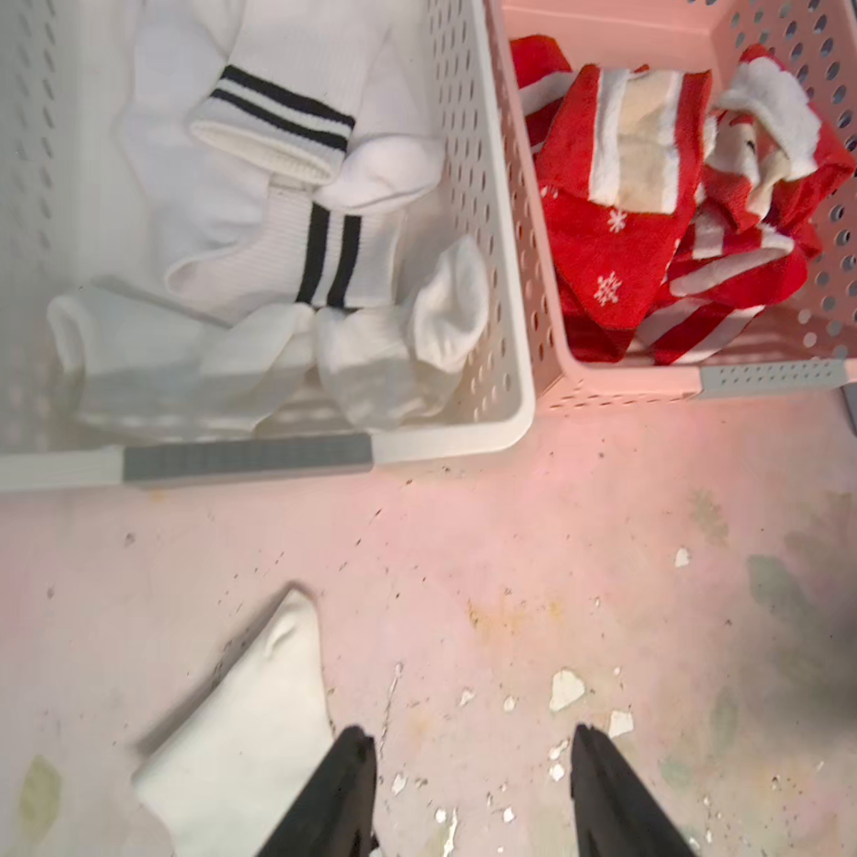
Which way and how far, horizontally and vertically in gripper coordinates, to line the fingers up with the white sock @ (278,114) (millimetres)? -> Left by 107 millimetres and up by 127 millimetres
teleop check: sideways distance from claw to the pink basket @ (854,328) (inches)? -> Right by 9 inches
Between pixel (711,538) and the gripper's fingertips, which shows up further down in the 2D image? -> The gripper's fingertips
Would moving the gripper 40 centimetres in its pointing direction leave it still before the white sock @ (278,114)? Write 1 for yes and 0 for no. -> 0
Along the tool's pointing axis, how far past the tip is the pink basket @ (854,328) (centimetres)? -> 22 centimetres
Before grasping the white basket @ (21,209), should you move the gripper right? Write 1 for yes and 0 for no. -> 0
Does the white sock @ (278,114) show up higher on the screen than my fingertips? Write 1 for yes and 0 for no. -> 1
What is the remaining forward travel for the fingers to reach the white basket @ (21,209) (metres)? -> 0.17 metres
